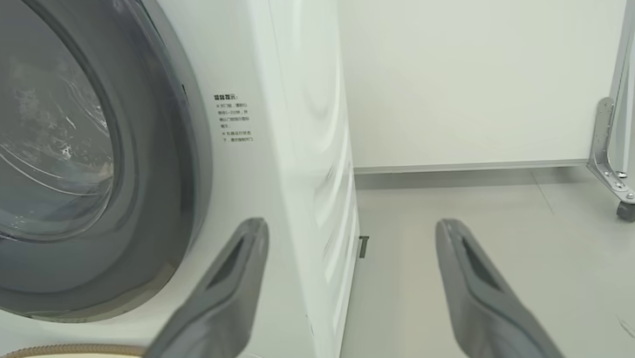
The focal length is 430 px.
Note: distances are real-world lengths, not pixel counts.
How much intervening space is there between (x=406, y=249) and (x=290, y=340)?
1.610 ft

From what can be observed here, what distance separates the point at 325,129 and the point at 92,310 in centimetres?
36.8

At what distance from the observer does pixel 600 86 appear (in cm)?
99.4

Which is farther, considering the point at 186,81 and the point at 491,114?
the point at 491,114

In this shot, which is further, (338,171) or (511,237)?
(511,237)

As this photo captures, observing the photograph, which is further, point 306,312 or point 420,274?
point 420,274

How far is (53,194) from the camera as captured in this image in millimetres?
522

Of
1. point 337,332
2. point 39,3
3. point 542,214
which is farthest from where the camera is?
point 542,214

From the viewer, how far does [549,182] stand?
114.2 cm

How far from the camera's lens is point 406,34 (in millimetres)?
1018

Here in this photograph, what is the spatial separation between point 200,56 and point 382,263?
0.651 meters

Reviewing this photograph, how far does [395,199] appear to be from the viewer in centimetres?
118.1

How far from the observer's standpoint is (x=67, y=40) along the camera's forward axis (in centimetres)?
38.4

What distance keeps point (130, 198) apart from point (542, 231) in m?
0.865

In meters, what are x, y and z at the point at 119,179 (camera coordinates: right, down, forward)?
(-0.196, 0.001, 0.431)

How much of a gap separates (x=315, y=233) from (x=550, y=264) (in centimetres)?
57.2

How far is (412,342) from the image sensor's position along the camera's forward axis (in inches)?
27.34

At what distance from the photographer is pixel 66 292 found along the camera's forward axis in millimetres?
486

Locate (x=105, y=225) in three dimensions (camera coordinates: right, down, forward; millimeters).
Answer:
(-225, 50, 458)

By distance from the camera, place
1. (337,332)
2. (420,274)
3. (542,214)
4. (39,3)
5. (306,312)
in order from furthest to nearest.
(542,214), (420,274), (337,332), (306,312), (39,3)

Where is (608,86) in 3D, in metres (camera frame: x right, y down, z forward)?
(0.685, -0.218, 0.992)

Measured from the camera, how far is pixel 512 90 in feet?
3.377

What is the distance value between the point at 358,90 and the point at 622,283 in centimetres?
70.8
